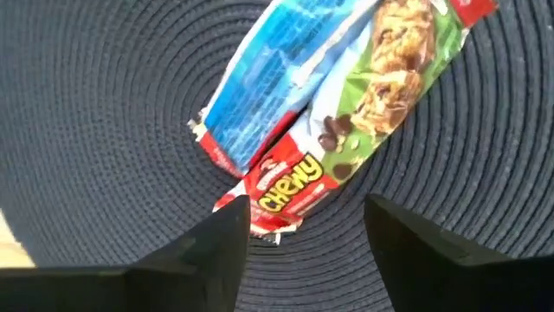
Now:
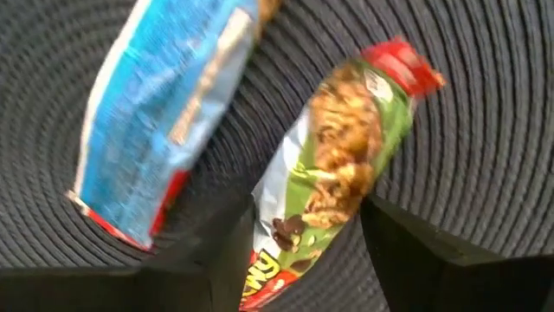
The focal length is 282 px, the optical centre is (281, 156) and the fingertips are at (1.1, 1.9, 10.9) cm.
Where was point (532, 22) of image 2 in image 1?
out of view
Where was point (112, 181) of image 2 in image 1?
[237, 108]
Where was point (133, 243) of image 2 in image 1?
[232, 171]
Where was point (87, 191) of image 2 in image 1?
[213, 114]
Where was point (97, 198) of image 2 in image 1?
[219, 121]
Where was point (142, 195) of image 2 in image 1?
[257, 124]
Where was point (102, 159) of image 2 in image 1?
[237, 87]
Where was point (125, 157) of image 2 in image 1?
[256, 87]
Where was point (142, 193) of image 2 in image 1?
[258, 122]
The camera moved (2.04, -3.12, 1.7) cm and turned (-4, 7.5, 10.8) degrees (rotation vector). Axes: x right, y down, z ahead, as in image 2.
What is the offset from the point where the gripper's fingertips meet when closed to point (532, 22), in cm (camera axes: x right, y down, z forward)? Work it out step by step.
In image 1: out of view, so can't triangulate
Depth ≈ 9.0 cm
Right of the camera = (x − centre x) × depth ÷ focal length = (532 − 281) × 9.0 ÷ 282 = 8.0 cm
Down from the camera = (y − centre y) × depth ÷ focal length = (22 − 156) × 9.0 ÷ 282 = -4.3 cm
From the fingertips = (right, down, depth) − fingertips = (8.0, -4.3, 9.0) − (1.1, 1.9, 10.9) = (6.9, -6.2, -1.9) cm
Between the fingers? no
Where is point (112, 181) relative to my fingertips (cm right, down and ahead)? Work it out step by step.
In image 1: (237, 108)
Lens distortion: small
With the camera's turn undone = (237, 108) rotated by (4, -7.5, -10.8) degrees = (187, 99)
Disparity in y = 99 − 181 = -82 px
Pixels from centre = 99 − 156 = -57 px
Depth = (focal length × move down − pixels from centre × move ahead) ÷ disparity = (282 × (-3.12) − (-57) × 1.7) ÷ (-82) = (-879.84 − (-96.9)) ÷ (-82) = -782.94 ÷ (-82) = 9.5 cm
Right of the camera = (x − centre x) × depth ÷ focal length = (112 − 281) × 9.5 ÷ 282 = -5.7 cm
Down from the camera = (y − centre y) × depth ÷ focal length = (181 − 156) × 9.5 ÷ 282 = 0.8 cm
From the fingertips = (right, down, depth) − fingertips = (-5.7, 0.8, 9.5) − (1.1, 1.9, 10.9) = (-6.8, -1.1, -1.4) cm
Between the fingers? no
